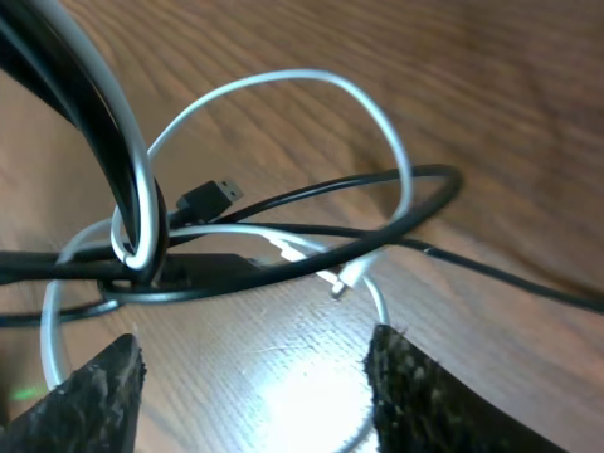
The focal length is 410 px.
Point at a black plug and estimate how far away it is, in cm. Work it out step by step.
Position in the image: (210, 199)
Edges: (195, 188), (211, 220)
Size in the image = √((211 − 195)² + (220 − 188)²) = 36 px
Actual size ≈ 1.6 cm
Depth = focal length × actual size ÷ size in the image = 410 × 1.6 ÷ 36 = 18.2 cm
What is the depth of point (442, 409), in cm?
6.1
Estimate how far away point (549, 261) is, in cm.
17.1
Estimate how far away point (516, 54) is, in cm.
18.6
